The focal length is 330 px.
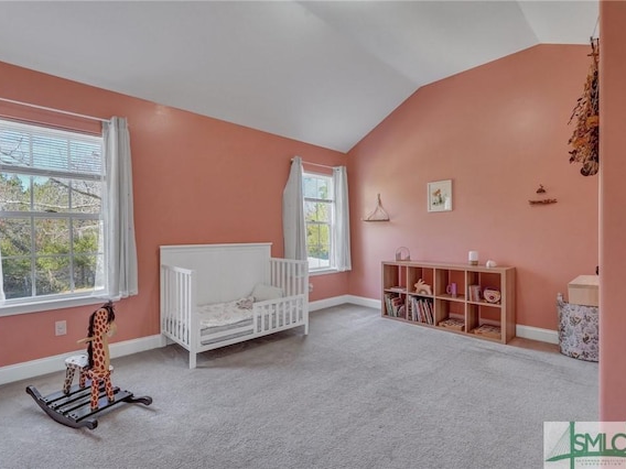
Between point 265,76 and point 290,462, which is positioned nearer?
point 290,462

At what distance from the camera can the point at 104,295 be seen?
9.55ft

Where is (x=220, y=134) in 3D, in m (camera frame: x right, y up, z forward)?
(-1.05, 1.14, 3.78)

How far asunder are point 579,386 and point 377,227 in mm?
2898

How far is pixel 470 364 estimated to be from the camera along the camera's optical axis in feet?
9.51

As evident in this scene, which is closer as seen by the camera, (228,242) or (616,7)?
(616,7)

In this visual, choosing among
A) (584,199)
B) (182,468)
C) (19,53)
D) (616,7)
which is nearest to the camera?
(616,7)

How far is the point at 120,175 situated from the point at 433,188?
11.6 feet

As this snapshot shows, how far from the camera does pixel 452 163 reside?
4.14 m

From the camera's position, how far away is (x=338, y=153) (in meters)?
5.19

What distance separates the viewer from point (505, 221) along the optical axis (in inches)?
148

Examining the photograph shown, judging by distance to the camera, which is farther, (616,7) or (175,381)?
(175,381)

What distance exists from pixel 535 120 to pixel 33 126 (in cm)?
465

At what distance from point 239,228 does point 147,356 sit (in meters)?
1.65

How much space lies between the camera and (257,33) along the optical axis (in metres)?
2.85

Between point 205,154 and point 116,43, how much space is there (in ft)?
4.22

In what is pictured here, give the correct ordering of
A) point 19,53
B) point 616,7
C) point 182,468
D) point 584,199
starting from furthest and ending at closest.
point 584,199 > point 19,53 > point 182,468 > point 616,7

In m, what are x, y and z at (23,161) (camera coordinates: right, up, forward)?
(-2.31, 0.59, 2.60)

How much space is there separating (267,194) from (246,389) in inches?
97.6

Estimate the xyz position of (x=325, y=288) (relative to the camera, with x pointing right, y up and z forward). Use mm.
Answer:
(184, -809, 4968)

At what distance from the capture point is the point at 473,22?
9.88ft

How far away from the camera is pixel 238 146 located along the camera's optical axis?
3953 mm

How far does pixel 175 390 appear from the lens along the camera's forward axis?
2381 millimetres
